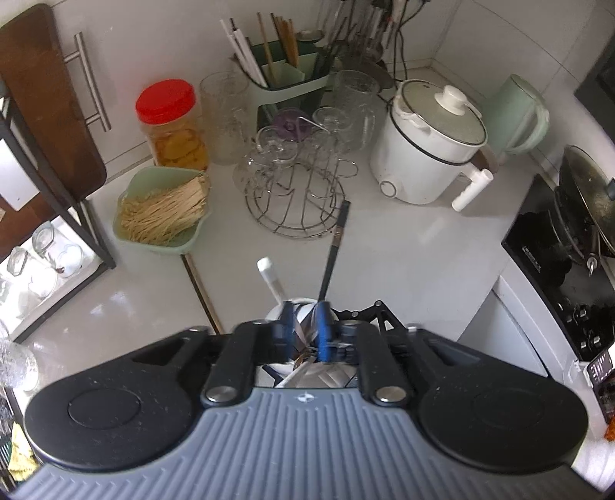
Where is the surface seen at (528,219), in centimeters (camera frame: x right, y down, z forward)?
(58.8, -6.2, 59.8)

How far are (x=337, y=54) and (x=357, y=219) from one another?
33.7 centimetres

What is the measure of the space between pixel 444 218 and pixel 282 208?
0.327 metres

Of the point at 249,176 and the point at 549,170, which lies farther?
the point at 549,170

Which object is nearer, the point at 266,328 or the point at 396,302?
the point at 266,328

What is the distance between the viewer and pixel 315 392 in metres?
0.062

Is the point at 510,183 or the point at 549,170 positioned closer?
the point at 510,183

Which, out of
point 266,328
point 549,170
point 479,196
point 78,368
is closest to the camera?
point 266,328

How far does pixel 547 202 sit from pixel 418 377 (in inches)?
37.22

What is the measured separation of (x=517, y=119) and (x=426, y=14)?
43.0cm

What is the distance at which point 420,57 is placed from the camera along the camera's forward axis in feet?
2.669

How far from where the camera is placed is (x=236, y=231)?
0.451m

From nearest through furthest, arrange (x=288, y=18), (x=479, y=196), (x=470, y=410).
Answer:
(x=470, y=410) < (x=288, y=18) < (x=479, y=196)

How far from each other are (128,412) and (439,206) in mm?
609

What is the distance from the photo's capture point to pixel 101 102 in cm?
28.1

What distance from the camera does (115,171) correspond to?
0.446m

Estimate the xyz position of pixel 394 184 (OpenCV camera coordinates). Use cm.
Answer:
(15.7, -10.4, 49.1)

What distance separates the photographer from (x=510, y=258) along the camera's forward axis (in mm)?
533

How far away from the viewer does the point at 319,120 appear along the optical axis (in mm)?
411

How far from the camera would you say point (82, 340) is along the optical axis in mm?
319

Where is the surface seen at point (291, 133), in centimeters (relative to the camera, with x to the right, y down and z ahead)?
(-2.2, -15.4, 38.7)

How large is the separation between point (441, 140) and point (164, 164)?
43.9 centimetres

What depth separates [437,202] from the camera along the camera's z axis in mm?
558
